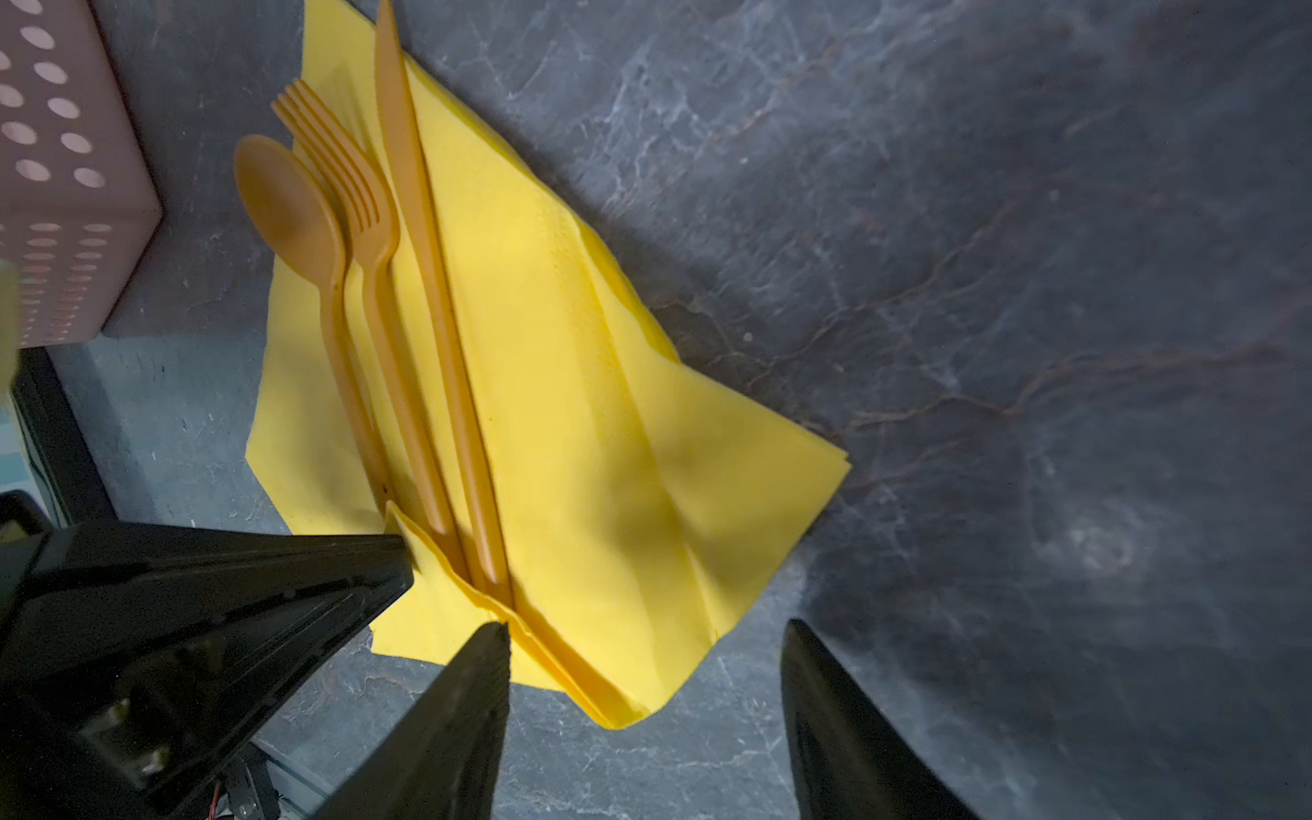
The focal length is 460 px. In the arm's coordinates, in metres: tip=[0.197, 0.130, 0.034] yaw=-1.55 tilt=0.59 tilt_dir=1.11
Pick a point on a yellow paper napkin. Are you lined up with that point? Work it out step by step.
Yellow paper napkin: pixel (663, 488)
Where the gripper would land: (681, 599)
Error right in the picture ≈ -0.004 m
Error up in the picture ≈ 0.026 m
Picture right, in the arm's axes = (cos(yaw), sin(yaw)) = (cos(-1.55), sin(-1.55)) = (0.021, -1.000)
Picture up, in the arm's axes = (-sin(yaw), cos(yaw)) = (1.000, 0.021)
Move = error right × picture right + error up × picture up = -0.004 × (0.021, -1.000) + 0.026 × (1.000, 0.021) = (0.026, 0.005) m
Goal = tip + move = (0.197, 0.130) + (0.026, 0.005) = (0.223, 0.135) m
Distance to move = √(0.026² + 0.005²) = 0.026 m
Lined up (within 0.02 m)? 0.026 ≥ 0.02, so no
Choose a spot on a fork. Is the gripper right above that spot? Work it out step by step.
Fork: pixel (352, 178)
Where the gripper would land: (681, 599)
Error right in the picture ≈ -0.112 m
Error up in the picture ≈ 0.100 m
Picture right, in the arm's axes = (cos(yaw), sin(yaw)) = (cos(-1.55), sin(-1.55)) = (0.021, -1.000)
Picture up, in the arm's axes = (-sin(yaw), cos(yaw)) = (1.000, 0.021)
Move = error right × picture right + error up × picture up = -0.112 × (0.021, -1.000) + 0.100 × (1.000, 0.021) = (0.098, 0.114) m
Goal = tip + move = (0.197, 0.130) + (0.098, 0.114) = (0.295, 0.244) m
Distance to move = √(0.098² + 0.114²) = 0.150 m
Lined up (within 0.02 m)? 0.150 ≥ 0.02, so no
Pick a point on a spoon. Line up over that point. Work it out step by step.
Spoon: pixel (284, 200)
Where the gripper would land: (681, 599)
Error right in the picture ≈ -0.139 m
Error up in the picture ≈ 0.095 m
Picture right, in the arm's axes = (cos(yaw), sin(yaw)) = (cos(-1.55), sin(-1.55)) = (0.021, -1.000)
Picture up, in the arm's axes = (-sin(yaw), cos(yaw)) = (1.000, 0.021)
Move = error right × picture right + error up × picture up = -0.139 × (0.021, -1.000) + 0.095 × (1.000, 0.021) = (0.092, 0.141) m
Goal = tip + move = (0.197, 0.130) + (0.092, 0.141) = (0.289, 0.271) m
Distance to move = √(0.092² + 0.141²) = 0.168 m
Lined up before moving (within 0.02 m)? 0.168 ≥ 0.02, so no
